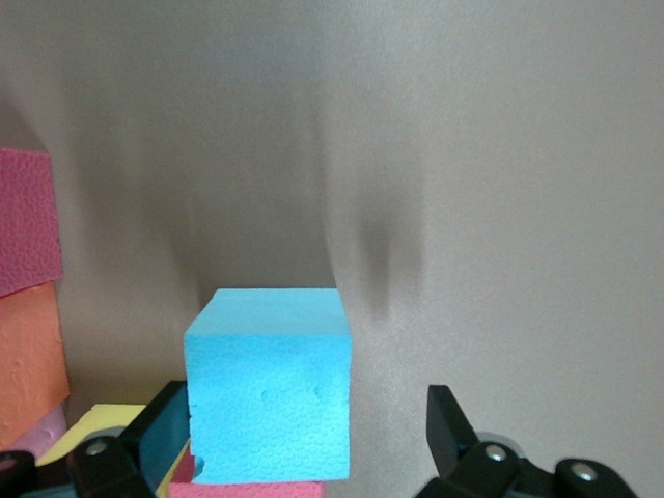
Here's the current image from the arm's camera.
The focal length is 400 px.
What is the up/down distance the TCP must travel in the tool frame to align with the blue block seen at (268, 350)?
1) up by 3.2 cm
2) down by 3.2 cm
=> 1
Would the gripper have to move left or right to meet the pink block seen at (31, 259)?
1) right
2) left
=> 2
How much up-down offset separates the salmon-orange block seen at (33, 372) from the TCP's approach line in the tool frame?
=> up by 0.6 cm
would 4 cm of forward travel leave the gripper short of the salmon-orange block seen at (33, 372)
1) No
2) Yes
=> 1
In gripper-forward terms, how far away is the pink block seen at (31, 259) from the tips?
=> 1.7 cm
